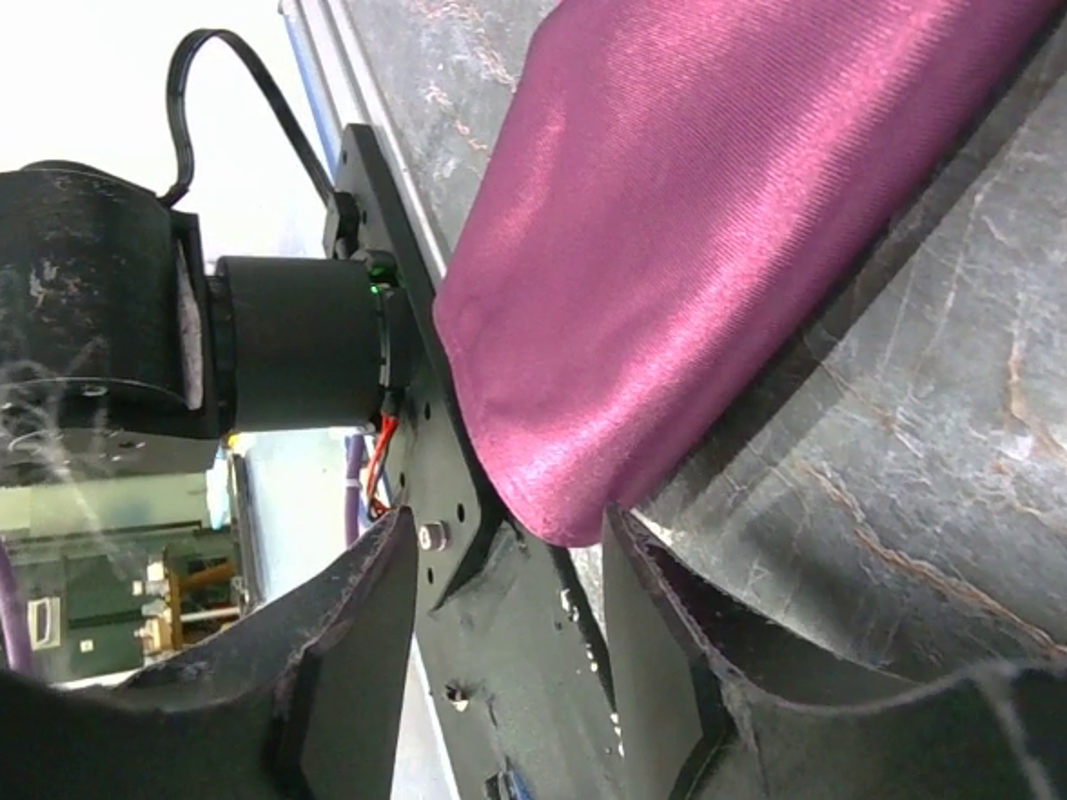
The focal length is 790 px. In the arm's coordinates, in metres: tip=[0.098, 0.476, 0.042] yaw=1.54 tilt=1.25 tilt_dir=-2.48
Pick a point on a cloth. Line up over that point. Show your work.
Cloth: at (726, 131)
Going straight down, the gripper lands at: (579, 519)
Offset right in the picture ≈ 0.041 m
Offset up in the picture ≈ 0.064 m
Picture right, in the arm's axes = (cos(yaw), sin(yaw)) = (cos(1.54), sin(1.54)) = (0.031, 1.000)
Picture up, in the arm's axes = (-sin(yaw), cos(yaw)) = (-1.000, 0.031)
Move = offset right × picture right + offset up × picture up = 0.041 × (0.031, 1.000) + 0.064 × (-1.000, 0.031) = (-0.063, 0.043) m
Target = tip + move = (0.098, 0.476) + (-0.063, 0.043) = (0.035, 0.519) m
Distance to move = √((-0.063)² + 0.043²) = 0.076 m
Lined up before moving (within 0.02 m)? 0.076 ≥ 0.02, so no
